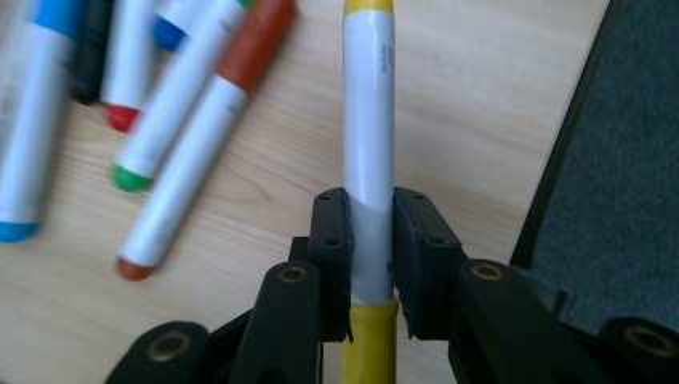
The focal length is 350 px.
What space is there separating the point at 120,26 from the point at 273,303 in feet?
0.464

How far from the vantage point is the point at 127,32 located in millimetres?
141

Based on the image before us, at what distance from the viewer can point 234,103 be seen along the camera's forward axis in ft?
0.464

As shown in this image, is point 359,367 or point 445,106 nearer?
point 359,367

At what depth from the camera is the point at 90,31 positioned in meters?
0.140

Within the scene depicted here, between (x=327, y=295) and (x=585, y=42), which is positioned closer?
(x=327, y=295)

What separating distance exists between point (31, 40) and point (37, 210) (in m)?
0.070

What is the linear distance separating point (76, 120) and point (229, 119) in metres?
0.074

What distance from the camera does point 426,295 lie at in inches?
2.96

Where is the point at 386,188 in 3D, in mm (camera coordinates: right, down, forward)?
(13, -1, 93)

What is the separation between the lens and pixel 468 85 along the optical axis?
0.145 metres

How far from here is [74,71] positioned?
141 mm

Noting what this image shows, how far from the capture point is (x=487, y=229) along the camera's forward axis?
0.143 m

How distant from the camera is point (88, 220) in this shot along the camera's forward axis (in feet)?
0.502

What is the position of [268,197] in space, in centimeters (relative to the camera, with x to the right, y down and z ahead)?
(-3.0, 0.2, 15.0)

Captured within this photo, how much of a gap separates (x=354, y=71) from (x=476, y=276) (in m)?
0.058

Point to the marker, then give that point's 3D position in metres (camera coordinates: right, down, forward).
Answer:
(369,144), at (0.008, -0.012, 0.092)
